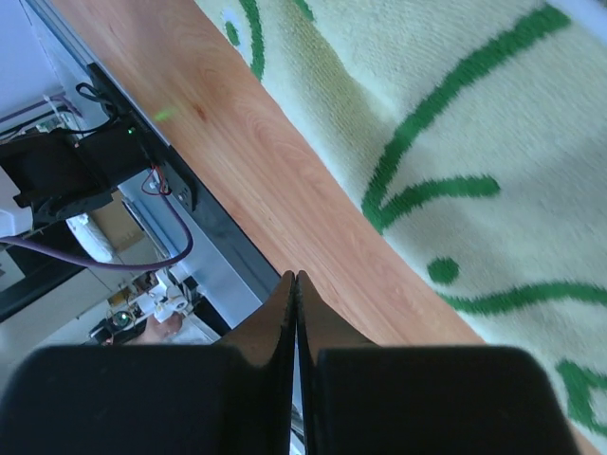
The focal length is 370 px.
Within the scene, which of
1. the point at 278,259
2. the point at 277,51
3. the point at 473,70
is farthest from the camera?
the point at 278,259

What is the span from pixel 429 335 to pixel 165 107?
29.4 centimetres

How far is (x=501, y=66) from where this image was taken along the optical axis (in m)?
0.101

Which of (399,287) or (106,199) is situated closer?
(399,287)

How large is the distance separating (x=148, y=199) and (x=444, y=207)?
0.635 metres

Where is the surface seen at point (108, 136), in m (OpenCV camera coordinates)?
(-0.211, -0.099, 0.404)

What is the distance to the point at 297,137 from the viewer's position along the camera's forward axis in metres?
0.207

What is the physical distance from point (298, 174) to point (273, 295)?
5.19 inches

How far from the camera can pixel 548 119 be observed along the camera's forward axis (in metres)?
0.100

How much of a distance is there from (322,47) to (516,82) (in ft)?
0.236

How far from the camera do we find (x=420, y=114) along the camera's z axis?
127 millimetres

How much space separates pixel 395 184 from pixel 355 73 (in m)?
0.046

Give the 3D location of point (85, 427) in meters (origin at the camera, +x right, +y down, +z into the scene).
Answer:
(-0.018, 0.017, 0.030)

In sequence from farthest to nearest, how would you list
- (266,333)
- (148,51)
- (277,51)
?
(148,51)
(277,51)
(266,333)

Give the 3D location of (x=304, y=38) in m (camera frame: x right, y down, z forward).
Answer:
(0.002, -0.073, 0.141)

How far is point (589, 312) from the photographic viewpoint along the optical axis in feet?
0.408

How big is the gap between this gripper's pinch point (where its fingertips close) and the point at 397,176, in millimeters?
57

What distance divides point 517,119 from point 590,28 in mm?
27

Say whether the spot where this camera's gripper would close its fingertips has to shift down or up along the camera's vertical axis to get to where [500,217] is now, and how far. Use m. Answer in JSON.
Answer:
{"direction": "up", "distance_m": 0.023}

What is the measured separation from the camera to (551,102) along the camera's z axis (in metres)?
0.096

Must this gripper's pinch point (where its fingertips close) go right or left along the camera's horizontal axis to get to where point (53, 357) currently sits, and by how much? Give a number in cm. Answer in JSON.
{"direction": "left", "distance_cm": 2.2}

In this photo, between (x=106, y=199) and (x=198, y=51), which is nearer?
(x=198, y=51)

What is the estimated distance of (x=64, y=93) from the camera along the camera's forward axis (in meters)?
0.706

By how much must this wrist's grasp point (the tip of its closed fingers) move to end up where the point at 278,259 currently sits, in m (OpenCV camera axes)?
(-0.019, 0.012, 0.205)

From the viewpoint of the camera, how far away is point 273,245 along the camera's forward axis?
34.5cm

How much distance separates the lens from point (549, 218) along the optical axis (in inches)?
4.59

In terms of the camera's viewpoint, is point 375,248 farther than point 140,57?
No
